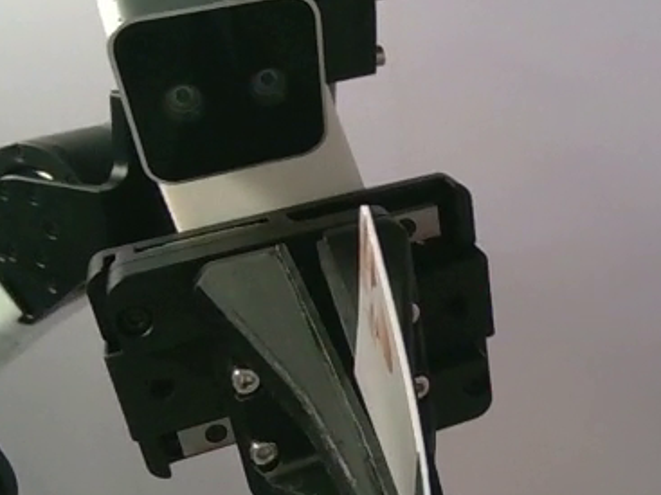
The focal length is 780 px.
> Depth to the point at (534, 477), please.
a: 1330mm
b: 2123mm
c: 522mm
d: 834mm
d
> How far is the point at (15, 27) from me, looking through this camera?
a: 1172mm
b: 668mm
b
> I'm checking: the point at (485, 51) further than 520mm from the camera?
a: Yes
b: No
a
> How much further from the camera does the point at (51, 22) appear to be than the point at (314, 263)?
a: 483mm
b: 779mm
a
> camera to the point at (461, 94) distance pls
a: 1530mm
b: 3275mm
c: 715mm
d: 7009mm
c
